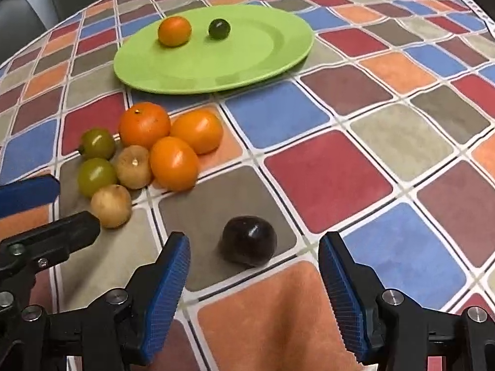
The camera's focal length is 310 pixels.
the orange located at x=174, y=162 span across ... 0.031m
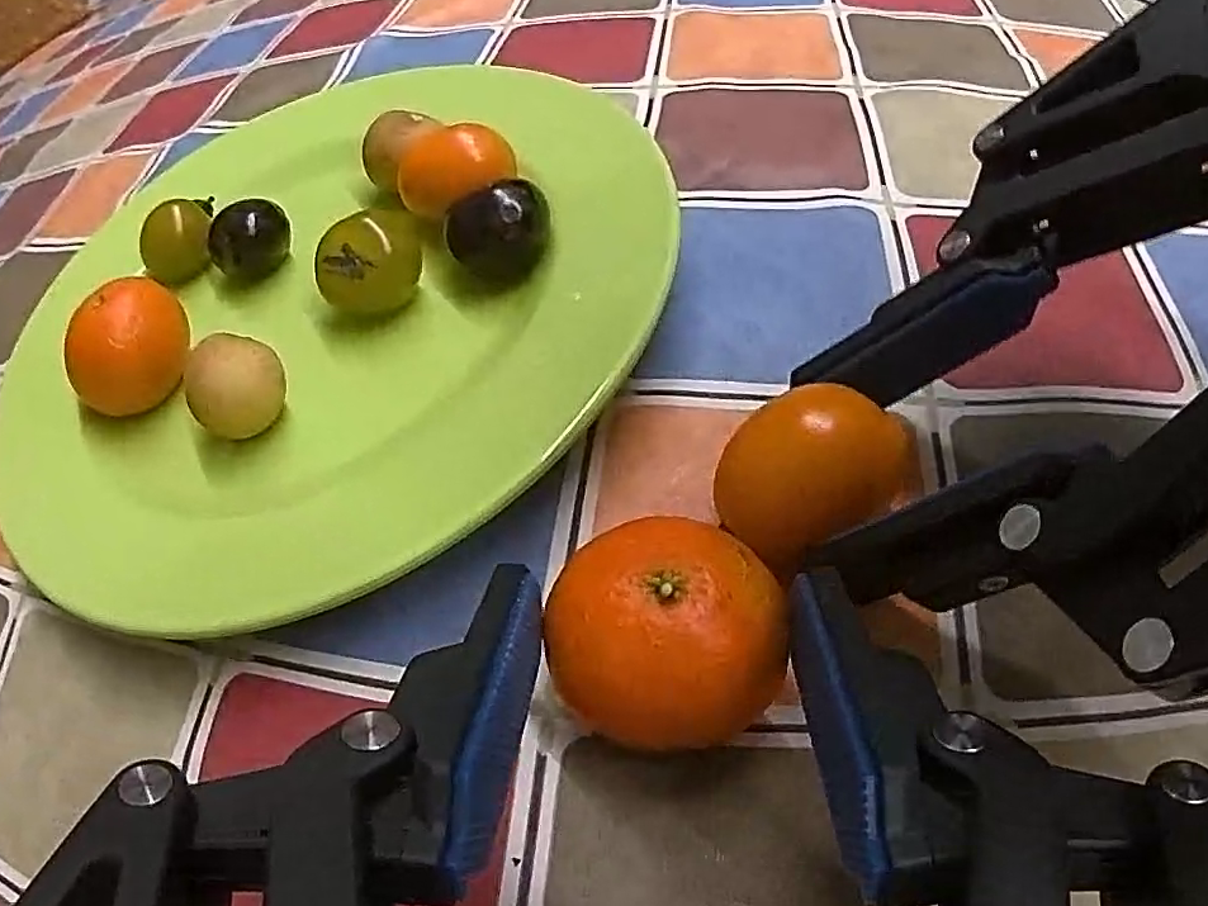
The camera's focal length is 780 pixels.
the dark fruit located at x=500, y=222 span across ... 0.028m
